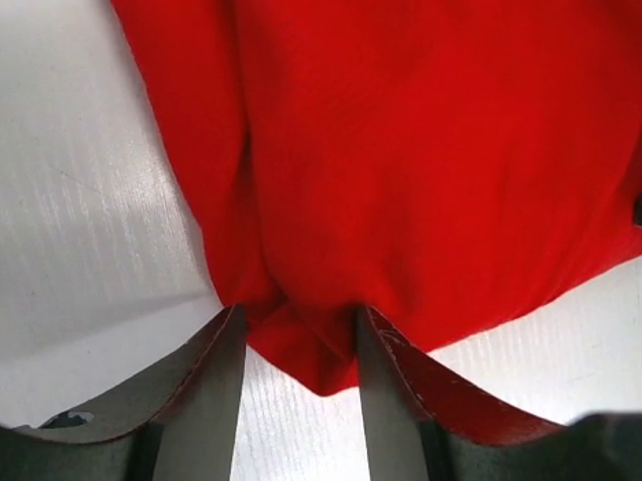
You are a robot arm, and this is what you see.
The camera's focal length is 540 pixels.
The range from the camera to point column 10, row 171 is 5.1 inches.
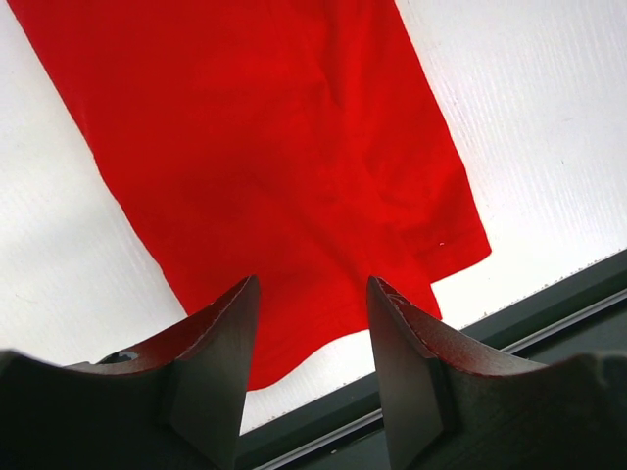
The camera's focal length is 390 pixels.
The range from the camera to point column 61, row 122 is 8.2 inches.
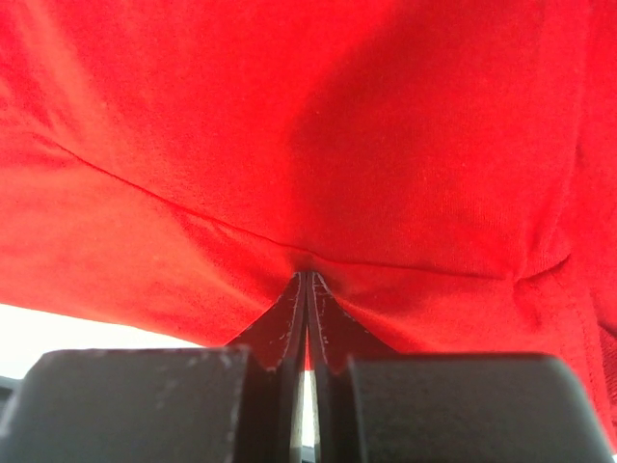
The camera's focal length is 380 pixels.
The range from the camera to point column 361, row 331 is 3.5 inches.
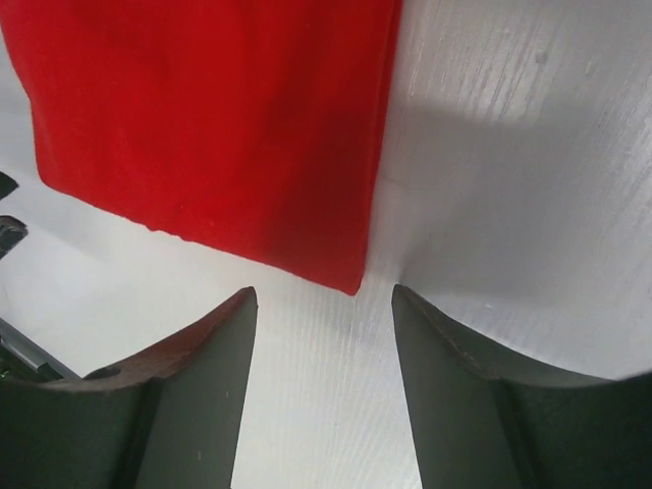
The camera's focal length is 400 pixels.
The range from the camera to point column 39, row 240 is 11.5 inches.
